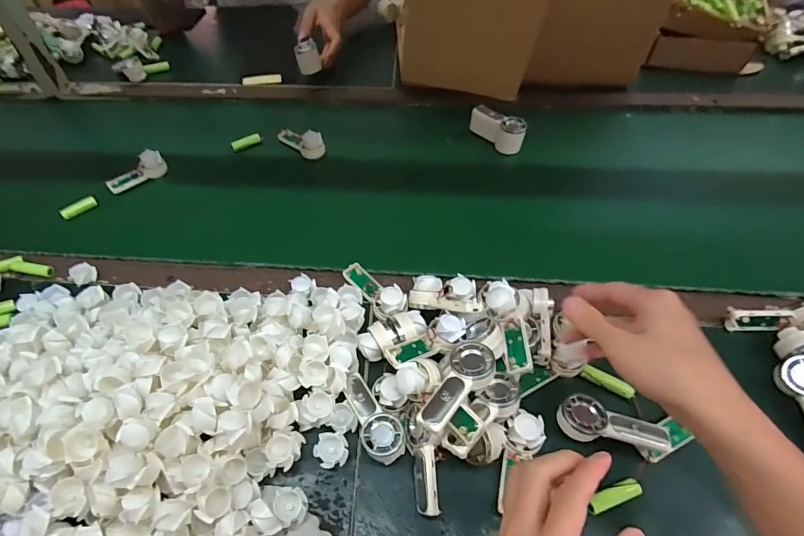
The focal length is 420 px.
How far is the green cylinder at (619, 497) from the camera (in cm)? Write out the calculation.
Edge pixels: (589, 508), (640, 485)
True size ≈ 5.0 cm
Size in pixels = √((640 − 589)² + (508 − 485)²) = 56 px
Depth = focal length × true size ÷ size in pixels = 420 × 5.0 ÷ 56 = 37.5 cm
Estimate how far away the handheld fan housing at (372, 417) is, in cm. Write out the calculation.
Edge pixels: (346, 381), (405, 451)
True size ≈ 9.0 cm
Size in pixels = √((405 − 346)² + (451 − 381)²) = 92 px
Depth = focal length × true size ÷ size in pixels = 420 × 9.0 ÷ 92 = 41.1 cm
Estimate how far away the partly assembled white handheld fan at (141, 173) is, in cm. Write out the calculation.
Edge pixels: (110, 191), (162, 157)
True size ≈ 9.9 cm
Size in pixels = √((162 − 110)² + (191 − 157)²) = 62 px
Depth = focal length × true size ÷ size in pixels = 420 × 9.9 ÷ 62 = 67.1 cm
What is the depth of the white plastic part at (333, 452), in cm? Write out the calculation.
Edge pixels: (330, 432), (330, 469)
True size ≈ 3.5 cm
Size in pixels = 469 − 432 = 37 px
Depth = focal length × true size ÷ size in pixels = 420 × 3.5 ÷ 37 = 39.7 cm
